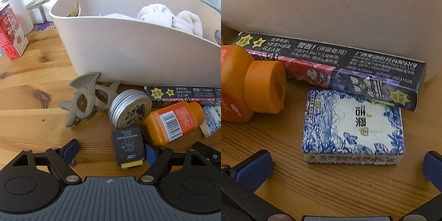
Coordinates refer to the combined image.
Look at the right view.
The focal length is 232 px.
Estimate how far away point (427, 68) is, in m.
0.15
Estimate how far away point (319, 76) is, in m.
0.15
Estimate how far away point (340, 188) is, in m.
0.14
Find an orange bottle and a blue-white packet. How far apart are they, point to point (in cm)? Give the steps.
Orange bottle: at (227, 84), depth ≈ 12.6 cm
Blue-white packet: at (354, 127), depth ≈ 13.3 cm
Gap across the image ≈ 8.1 cm
Depth gap = 13.3 - 12.6 = 0.7 cm
Straight-line distance = √(gap across the image² + depth gap²) = √(8.1² + 0.7²) = 8.1 cm
